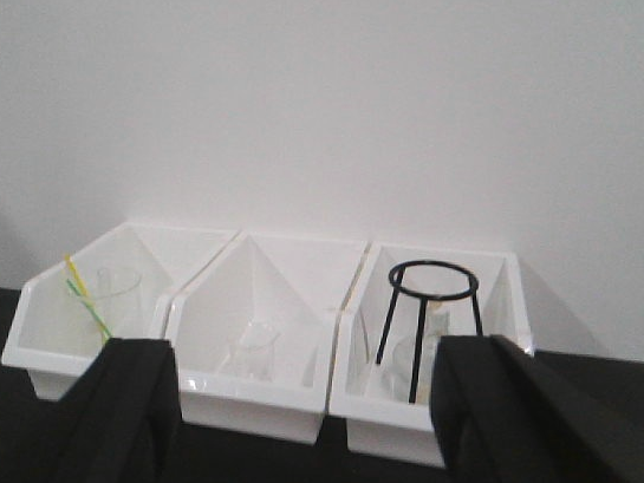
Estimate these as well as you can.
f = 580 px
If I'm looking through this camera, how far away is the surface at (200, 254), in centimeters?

Looks like 72.2 cm.

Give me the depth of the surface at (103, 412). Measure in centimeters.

I'd estimate 8.2 cm.

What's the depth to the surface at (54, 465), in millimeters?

Somewhere near 70 mm.

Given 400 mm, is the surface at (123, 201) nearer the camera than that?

no

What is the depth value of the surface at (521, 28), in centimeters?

Close to 56.7 cm.

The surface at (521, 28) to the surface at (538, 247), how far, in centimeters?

About 22.9 cm apart.

